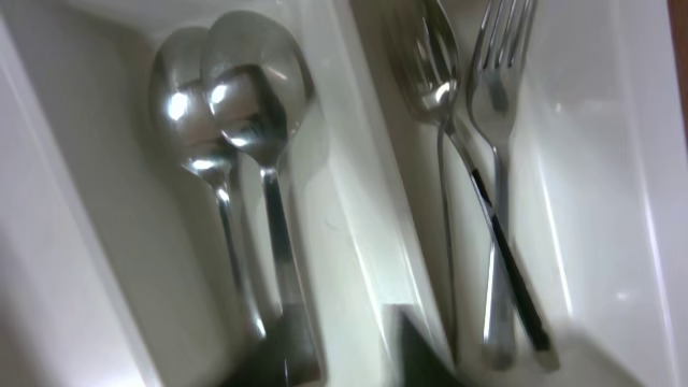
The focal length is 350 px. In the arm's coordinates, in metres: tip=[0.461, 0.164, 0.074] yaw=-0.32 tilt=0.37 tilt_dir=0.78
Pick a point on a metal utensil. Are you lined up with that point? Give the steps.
Metal utensil: pixel (256, 80)
Where the gripper would land: (314, 246)
Error right in the picture ≈ -0.026 m
Error up in the picture ≈ 0.076 m
Picture right, in the arm's axes = (cos(yaw), sin(yaw)) = (cos(-0.32), sin(-0.32)) = (0.949, -0.315)
Picture up, in the arm's axes = (-sin(yaw), cos(yaw)) = (0.315, 0.949)
Move = error right × picture right + error up × picture up = -0.026 × (0.949, -0.315) + 0.076 × (0.315, 0.949) = (-0.001, 0.080) m
New position = tip + move = (0.461, 0.164) + (-0.001, 0.080) = (0.460, 0.244) m
Length of the move = √((-0.001)² + 0.080²) = 0.080 m
Lined up (within 0.02 m)? 0.080 ≥ 0.02, so no
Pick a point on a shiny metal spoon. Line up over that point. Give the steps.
Shiny metal spoon: pixel (197, 145)
Where the gripper would land: (314, 246)
Error right in the picture ≈ -0.051 m
Error up in the picture ≈ 0.048 m
Picture right, in the arm's axes = (cos(yaw), sin(yaw)) = (cos(-0.32), sin(-0.32)) = (0.949, -0.315)
Picture up, in the arm's axes = (-sin(yaw), cos(yaw)) = (0.315, 0.949)
Move = error right × picture right + error up × picture up = -0.051 × (0.949, -0.315) + 0.048 × (0.315, 0.949) = (-0.033, 0.062) m
New position = tip + move = (0.461, 0.164) + (-0.033, 0.062) = (0.428, 0.226) m
Length of the move = √((-0.033)² + 0.062²) = 0.070 m
Lined up to begin with (within 0.02 m)? 0.070 ≥ 0.02, so no
